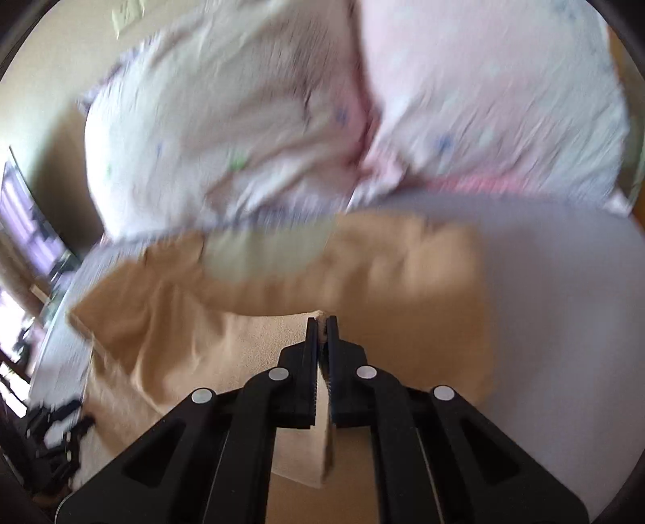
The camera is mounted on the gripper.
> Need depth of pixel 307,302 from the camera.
That's 232 mm.
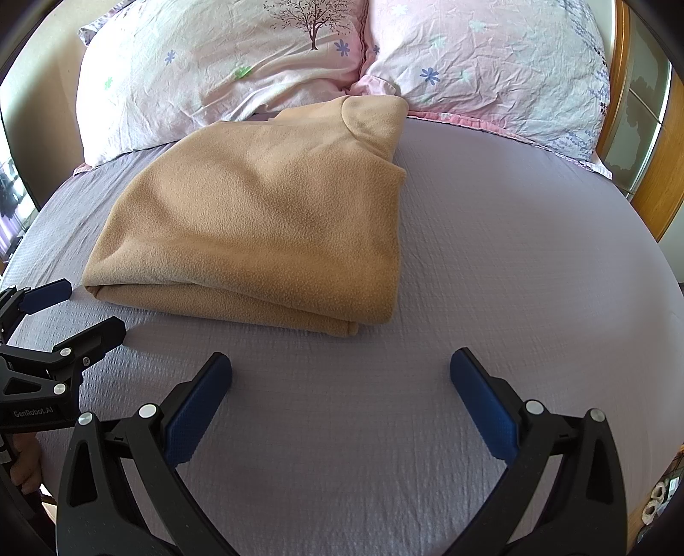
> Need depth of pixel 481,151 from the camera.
That's 276 mm.
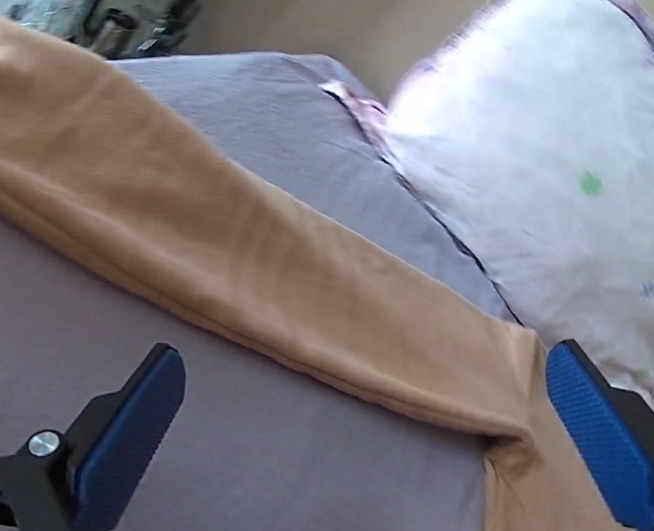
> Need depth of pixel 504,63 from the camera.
That's 525 mm.
